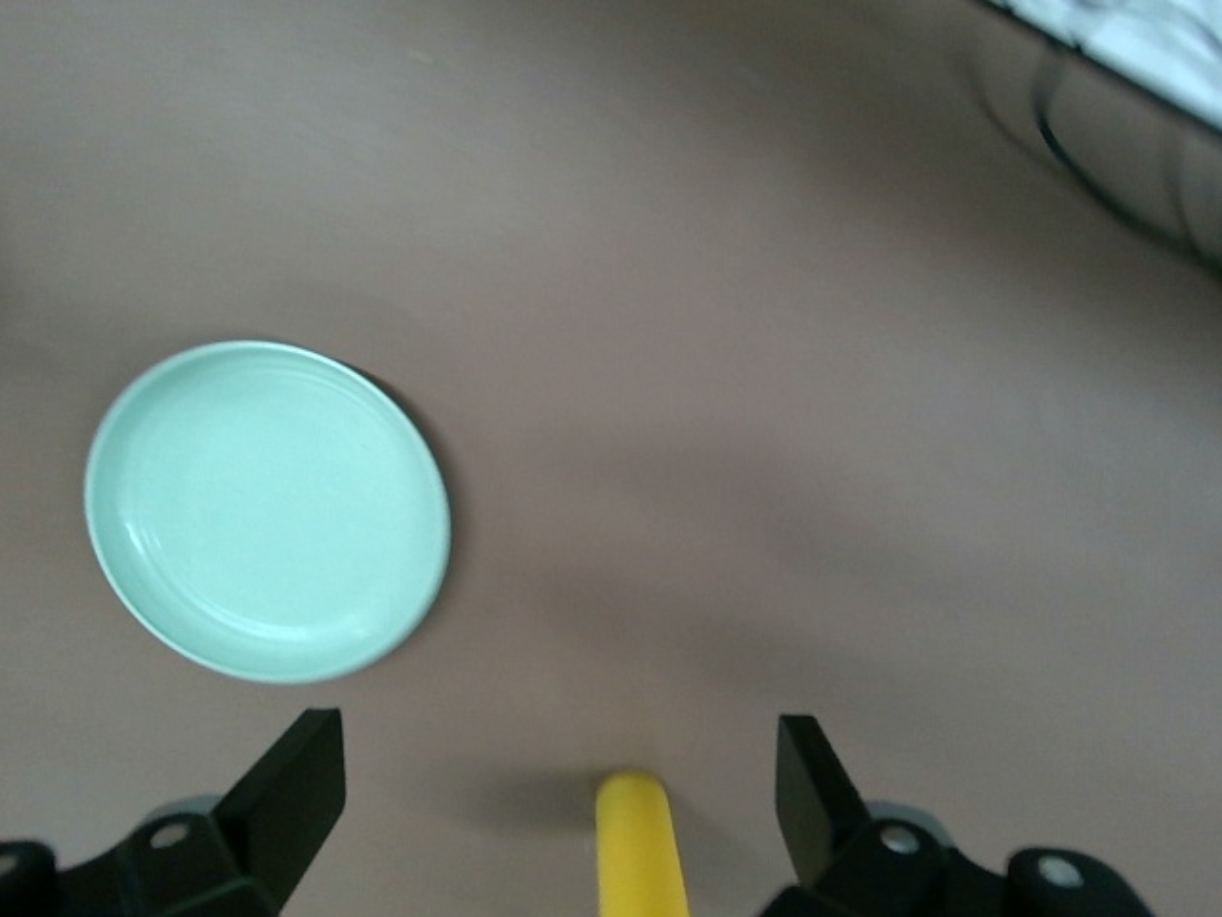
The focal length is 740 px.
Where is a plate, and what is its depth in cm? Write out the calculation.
Pixel: (270, 511)
Endpoints: (90, 453), (443, 571)
Apparent size = sqrt((443 - 90)^2 + (571 - 453)^2) = 372 px
Physical size ≈ 20.3 cm
Distance = focal length * physical size / apparent size = 740 * 20.3 / 372 = 40.4 cm
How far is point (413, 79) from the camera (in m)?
0.394
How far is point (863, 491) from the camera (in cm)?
45.7
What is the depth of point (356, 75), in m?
0.392
